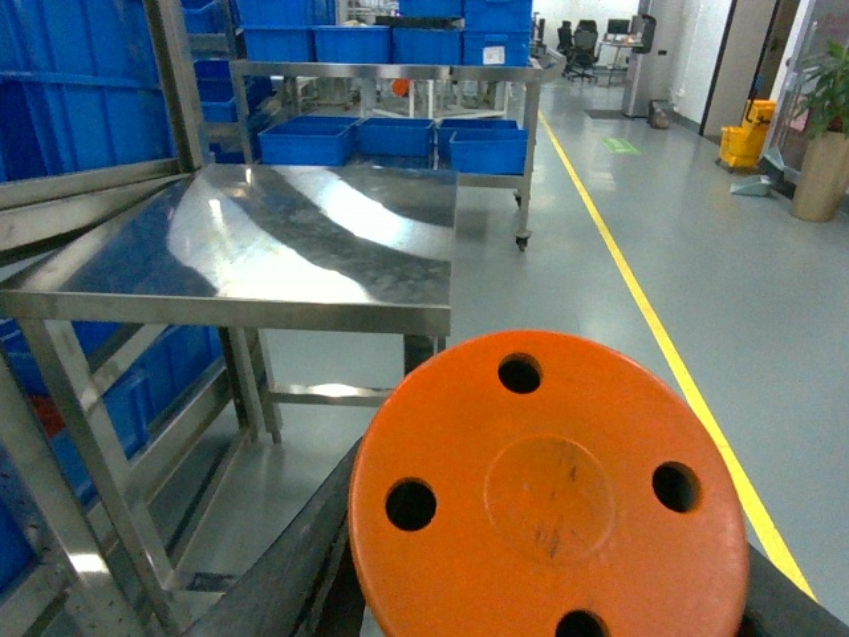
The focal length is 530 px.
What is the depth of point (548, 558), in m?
0.062
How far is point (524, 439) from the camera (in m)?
0.066
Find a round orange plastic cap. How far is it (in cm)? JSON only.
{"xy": [540, 491], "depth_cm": 6.4}
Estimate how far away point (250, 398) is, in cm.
143.8
